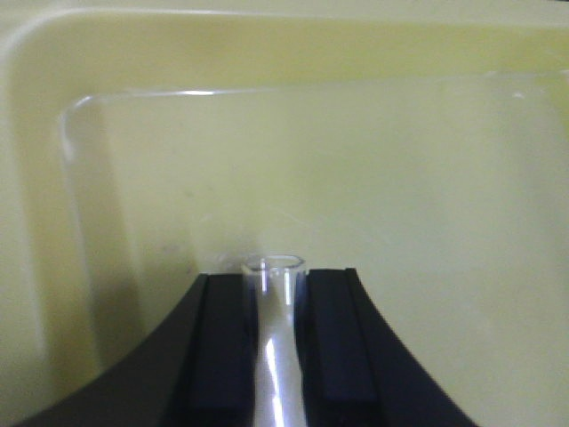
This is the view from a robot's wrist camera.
1. Which is closest to the camera between the surface at 56,348 and the surface at 218,406? Reply in plain English.
The surface at 218,406.
2. i need the depth for the surface at 68,303
Reply in plain English.
Close to 0.121m.
3. What is the distance between the camera and the surface at 376,94? Reply in plain English.
Somewhere near 0.197m.
4. How far is the surface at 218,406 to the surface at 108,155? Reply in plain English.
My estimate is 0.100m.
5. Give me the range from the camera to the surface at 108,155. Reply in plain English.
It's about 0.146m away.
6. Estimate the camera's range to the surface at 529,254. Reply in plain English.
I'd estimate 0.217m.
7. What's the depth of the surface at 399,159 in this frame? Reply in plain English.
Somewhere near 0.196m.
8. Kindly provide the distance between the surface at 56,348 and the surface at 376,94. Reply in plain English.
Estimated: 0.157m.
